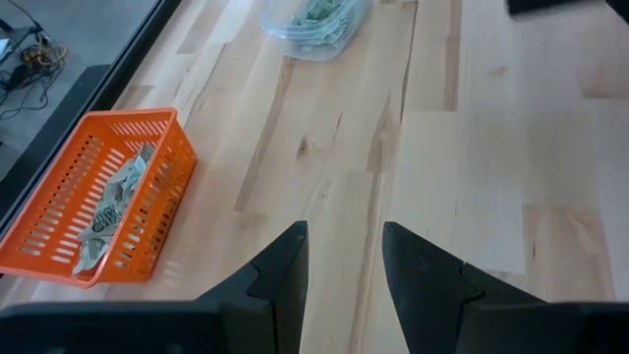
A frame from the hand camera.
Still short of the orange basket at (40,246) after the jaws advance 6 centimeters straight ahead?
A: Yes B: No

A: Yes

what in-plane offset gets the end effector aligned with the orange basket in the wrist cam view
A: left by 24.5 centimeters, down by 8.9 centimeters B: right by 24.5 centimeters, up by 8.9 centimeters C: left by 24.5 centimeters, up by 8.9 centimeters D: right by 24.5 centimeters, down by 8.9 centimeters

A: left by 24.5 centimeters, down by 8.9 centimeters

